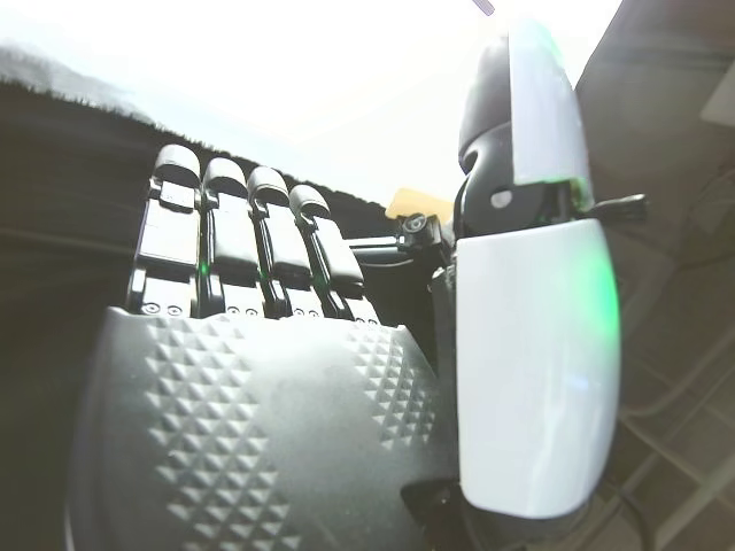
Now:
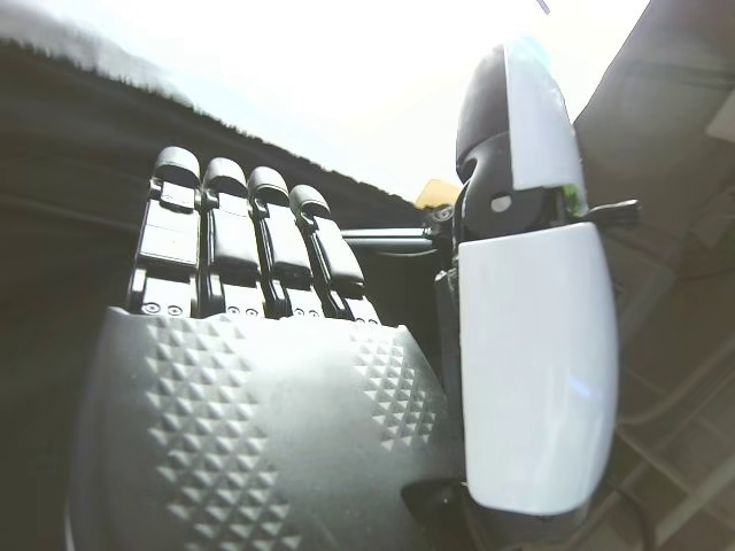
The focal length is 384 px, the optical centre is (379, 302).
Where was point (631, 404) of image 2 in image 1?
[637, 396]
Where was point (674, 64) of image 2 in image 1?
[666, 49]
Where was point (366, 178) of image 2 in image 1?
[342, 187]
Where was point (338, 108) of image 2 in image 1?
[306, 117]
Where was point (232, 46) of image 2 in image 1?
[190, 61]
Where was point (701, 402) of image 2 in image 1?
[708, 391]
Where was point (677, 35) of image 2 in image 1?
[667, 18]
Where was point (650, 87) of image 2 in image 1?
[642, 74]
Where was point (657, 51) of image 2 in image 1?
[648, 36]
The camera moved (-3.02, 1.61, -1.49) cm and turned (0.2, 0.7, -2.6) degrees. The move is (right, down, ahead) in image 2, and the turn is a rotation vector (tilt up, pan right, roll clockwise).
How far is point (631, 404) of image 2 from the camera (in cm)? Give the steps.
In image 1: (637, 396)
Lens distortion: small
Corrected for the turn = (637, 396) rotated by (-0.2, -0.7, 2.6) degrees = (626, 408)
Parallax in x = 626 - 631 = -5 px, too small to triangulate
Estimated depth ≈ 202.6 cm
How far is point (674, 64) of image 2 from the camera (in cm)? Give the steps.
In image 1: (666, 49)
Lens distortion: too large to triangulate
Estimated depth ≈ 165.9 cm
